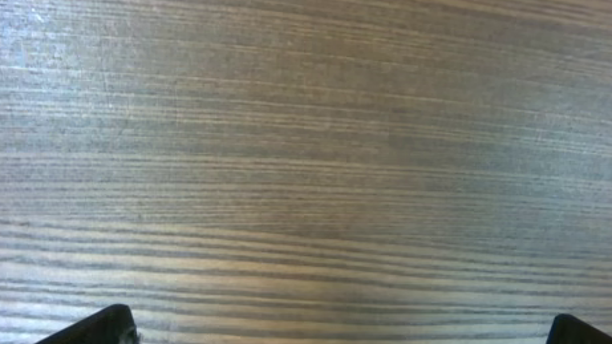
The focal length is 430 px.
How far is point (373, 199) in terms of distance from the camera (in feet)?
0.703

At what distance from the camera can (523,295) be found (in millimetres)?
233

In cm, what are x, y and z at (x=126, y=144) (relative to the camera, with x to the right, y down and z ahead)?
(-7.8, -1.2, 19.8)

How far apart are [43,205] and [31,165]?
0.059 ft

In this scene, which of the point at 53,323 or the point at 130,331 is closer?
the point at 130,331

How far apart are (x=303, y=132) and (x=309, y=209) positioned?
0.123 ft

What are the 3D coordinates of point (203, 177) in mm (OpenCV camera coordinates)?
(-47, 3, 204)

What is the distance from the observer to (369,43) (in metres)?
0.202

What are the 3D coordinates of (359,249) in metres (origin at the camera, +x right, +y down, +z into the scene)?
(0.027, 0.039, 0.218)

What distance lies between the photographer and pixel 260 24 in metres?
0.196

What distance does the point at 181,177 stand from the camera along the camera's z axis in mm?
203

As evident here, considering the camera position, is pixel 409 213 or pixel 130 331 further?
pixel 409 213

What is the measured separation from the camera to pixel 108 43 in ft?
0.627

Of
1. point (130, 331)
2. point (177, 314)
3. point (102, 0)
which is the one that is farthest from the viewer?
point (177, 314)

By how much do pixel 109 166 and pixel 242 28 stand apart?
0.278 ft

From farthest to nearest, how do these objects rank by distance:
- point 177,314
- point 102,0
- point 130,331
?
point 177,314 → point 102,0 → point 130,331

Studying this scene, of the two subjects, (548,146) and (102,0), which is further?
(548,146)

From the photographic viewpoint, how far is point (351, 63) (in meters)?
0.203

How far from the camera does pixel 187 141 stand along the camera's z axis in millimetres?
201

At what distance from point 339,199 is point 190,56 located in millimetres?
94

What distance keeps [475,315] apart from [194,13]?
210mm

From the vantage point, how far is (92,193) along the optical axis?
20.0 cm
